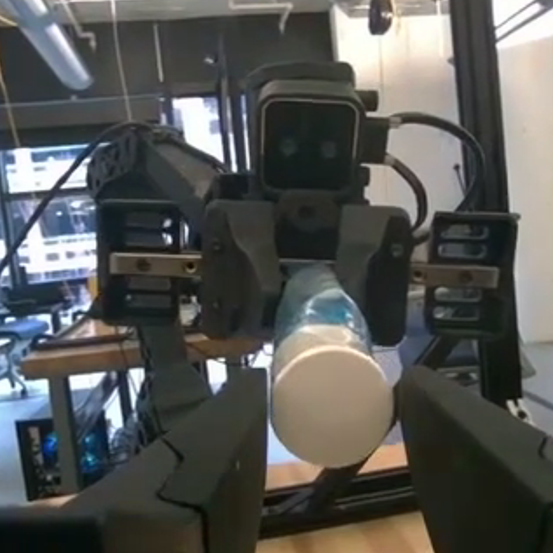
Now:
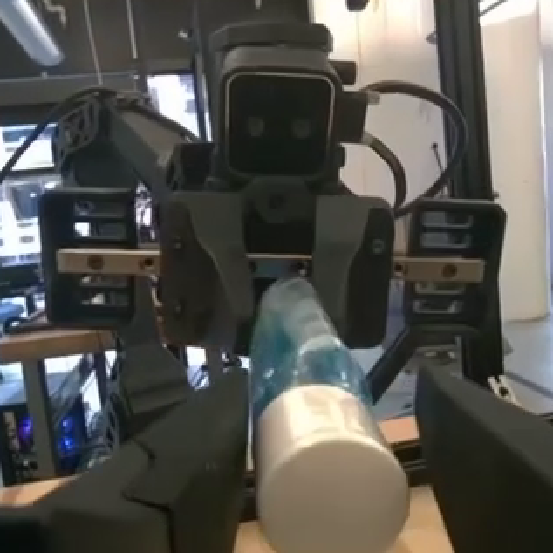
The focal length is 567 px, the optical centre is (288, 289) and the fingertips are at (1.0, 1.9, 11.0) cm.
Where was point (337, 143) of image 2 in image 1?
[361, 164]
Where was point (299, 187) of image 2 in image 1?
[326, 201]
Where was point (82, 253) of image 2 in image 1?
[133, 257]
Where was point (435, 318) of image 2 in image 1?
[453, 323]
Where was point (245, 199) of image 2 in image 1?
[277, 209]
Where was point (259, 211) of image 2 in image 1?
[289, 220]
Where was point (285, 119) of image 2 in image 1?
[314, 141]
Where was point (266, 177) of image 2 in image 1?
[296, 190]
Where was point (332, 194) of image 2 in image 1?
[355, 204]
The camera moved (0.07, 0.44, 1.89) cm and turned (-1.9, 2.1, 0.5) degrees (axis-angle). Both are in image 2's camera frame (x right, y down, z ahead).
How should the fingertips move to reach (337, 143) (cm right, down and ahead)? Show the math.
Match in image 1: (361, 164)
Lens distortion: small
Corrected for the turn = (361, 164) rotated by (1.9, -2.1, -0.5) degrees = (339, 144)
Disparity in x = 339 - 337 = 2 px, too small to triangulate
Depth by eye: about 24.3 cm
Right of the camera = (x - centre x) * depth / focal length = (337 - 288) * 24.3 / 567 = 2.1 cm
Down from the camera = (y - centre y) * depth / focal length = (143 - 289) * 24.3 / 567 = -6.3 cm
From the fingertips = (right, down, depth) - fingertips = (2.1, -6.3, 24.3) - (1.0, 1.9, 11.0) = (1.1, -8.2, 13.3) cm
Between the fingers? no
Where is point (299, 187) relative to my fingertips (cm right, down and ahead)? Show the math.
Match in image 1: (326, 201)
Lens distortion: small
Corrected for the turn = (326, 201) rotated by (1.9, -2.1, -0.5) degrees = (304, 182)
Disparity in x = 304 - 299 = 5 px, too small to triangulate
Depth by eye: about 23.9 cm
Right of the camera = (x - centre x) * depth / focal length = (299 - 288) * 23.9 / 567 = 0.5 cm
Down from the camera = (y - centre y) * depth / focal length = (187 - 289) * 23.9 / 567 = -4.3 cm
From the fingertips = (right, down, depth) - fingertips = (0.5, -4.3, 23.9) - (1.0, 1.9, 11.0) = (-0.5, -6.2, 12.9) cm
Between the fingers? no
